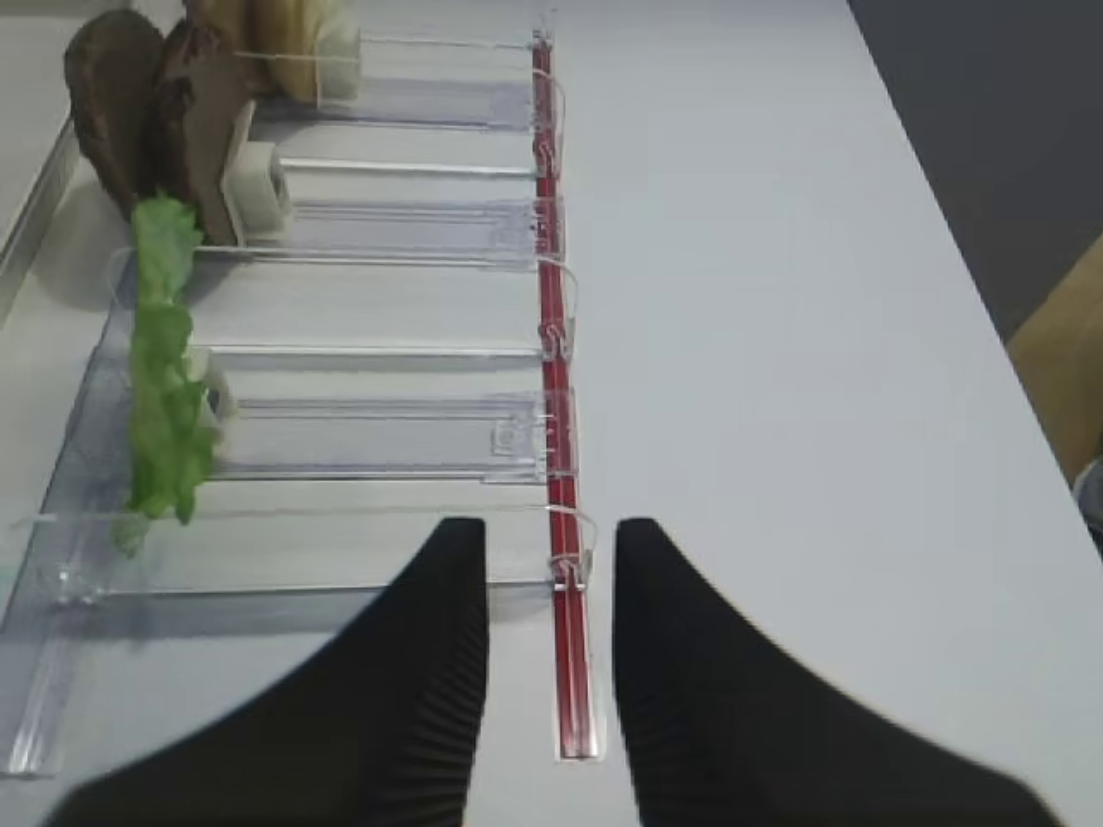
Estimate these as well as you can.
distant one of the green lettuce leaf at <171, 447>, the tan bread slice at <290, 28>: the tan bread slice
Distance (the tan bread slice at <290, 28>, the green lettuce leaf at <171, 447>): 0.239 metres
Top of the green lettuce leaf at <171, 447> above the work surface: 0.107 metres
